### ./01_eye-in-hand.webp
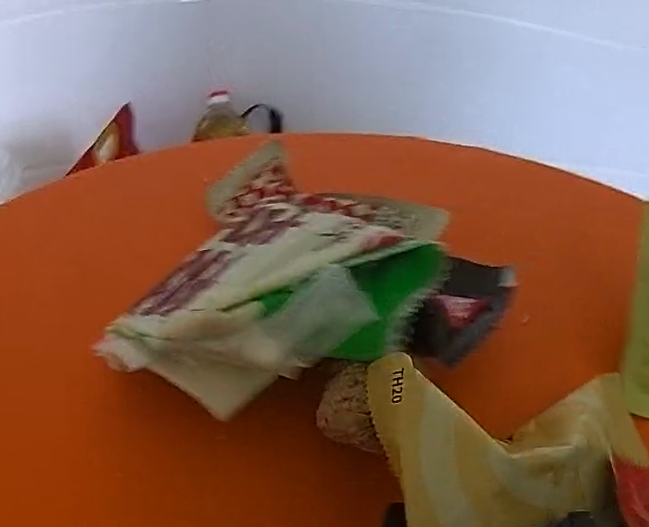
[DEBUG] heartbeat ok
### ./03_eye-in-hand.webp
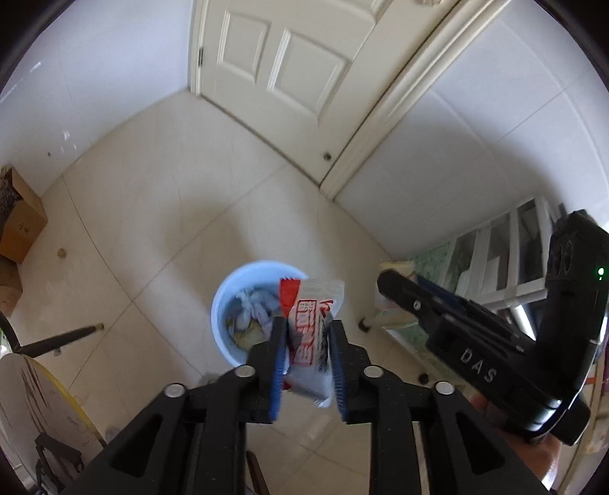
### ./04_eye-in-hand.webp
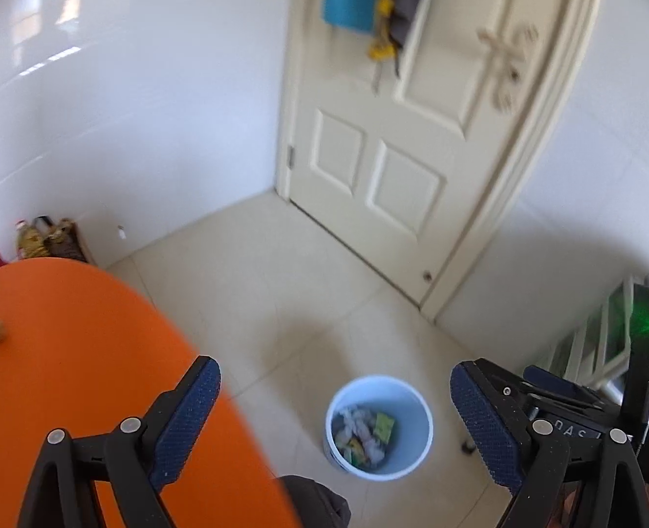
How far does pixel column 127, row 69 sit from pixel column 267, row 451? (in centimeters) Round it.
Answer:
116cm
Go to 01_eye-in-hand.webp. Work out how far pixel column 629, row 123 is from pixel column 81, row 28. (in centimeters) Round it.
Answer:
85cm
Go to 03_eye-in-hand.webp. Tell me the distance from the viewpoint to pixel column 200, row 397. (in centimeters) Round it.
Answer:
6cm
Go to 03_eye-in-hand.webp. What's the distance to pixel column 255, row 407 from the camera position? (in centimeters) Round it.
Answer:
6cm
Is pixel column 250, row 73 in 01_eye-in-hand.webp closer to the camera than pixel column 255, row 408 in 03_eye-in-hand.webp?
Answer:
no
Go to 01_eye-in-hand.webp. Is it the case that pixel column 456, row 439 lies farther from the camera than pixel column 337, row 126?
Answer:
no
